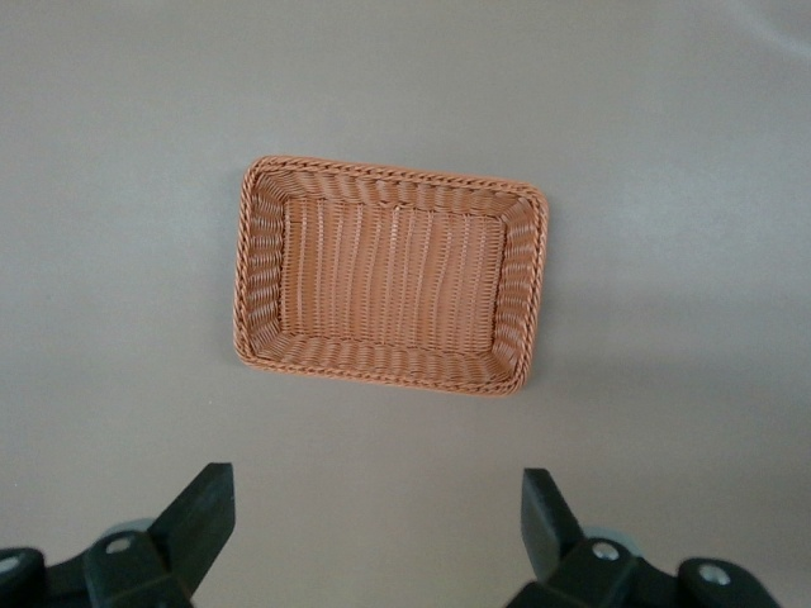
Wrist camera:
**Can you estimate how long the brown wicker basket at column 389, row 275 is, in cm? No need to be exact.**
The maximum extent of the brown wicker basket at column 389, row 275 is roughly 34 centimetres.

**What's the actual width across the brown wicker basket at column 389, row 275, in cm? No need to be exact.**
The physical width of the brown wicker basket at column 389, row 275 comes out to 24 centimetres.

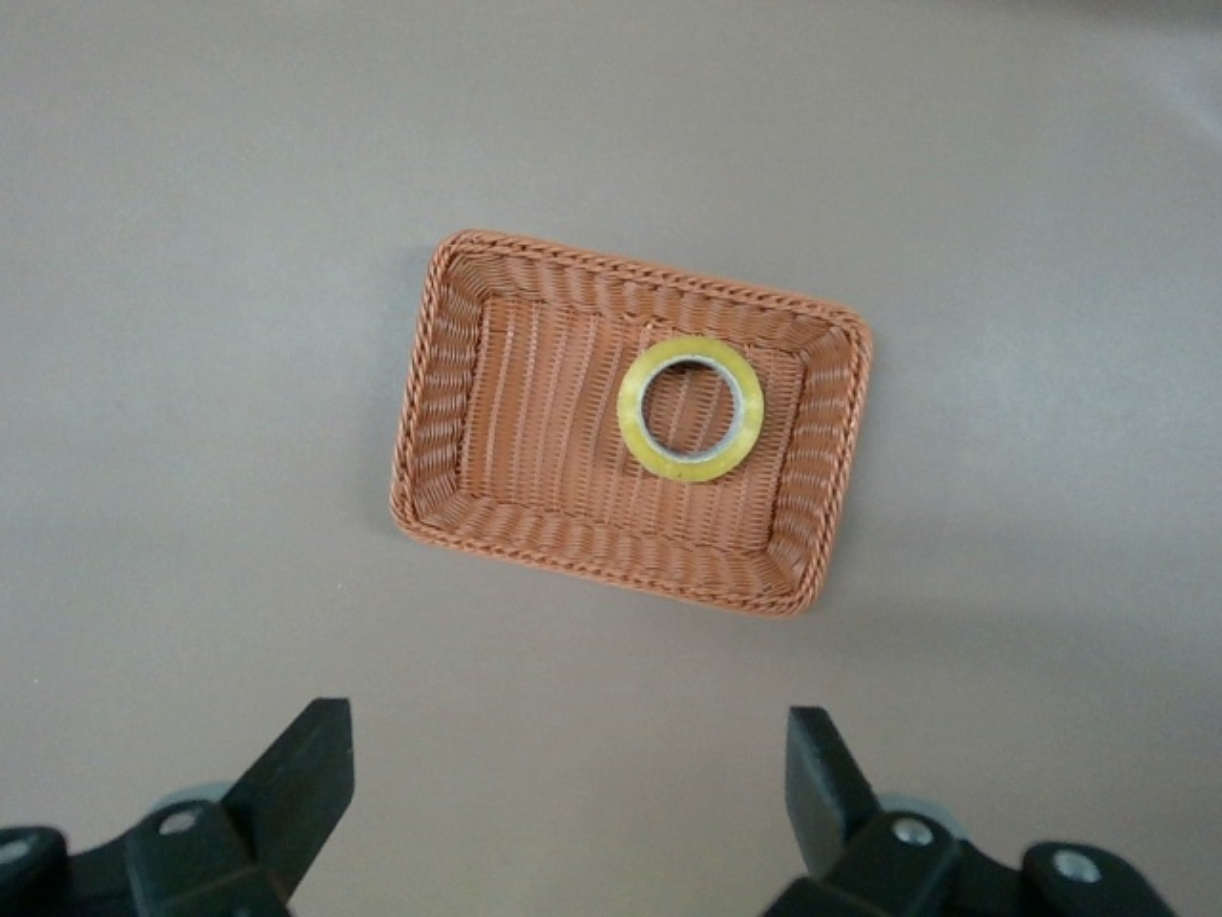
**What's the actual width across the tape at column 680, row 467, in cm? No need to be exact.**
The physical width of the tape at column 680, row 467 comes out to 11 centimetres.

